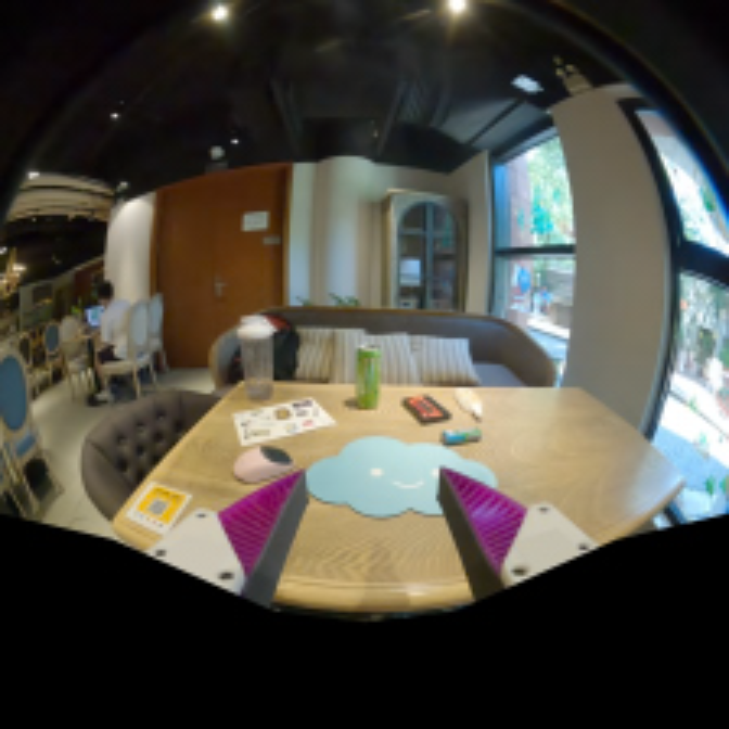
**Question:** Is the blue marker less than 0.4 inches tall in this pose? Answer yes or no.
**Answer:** no

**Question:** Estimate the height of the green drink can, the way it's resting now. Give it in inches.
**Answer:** 5.6 inches

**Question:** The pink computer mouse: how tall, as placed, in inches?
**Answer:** 1.2 inches

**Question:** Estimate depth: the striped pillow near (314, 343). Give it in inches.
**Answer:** 65.1 inches

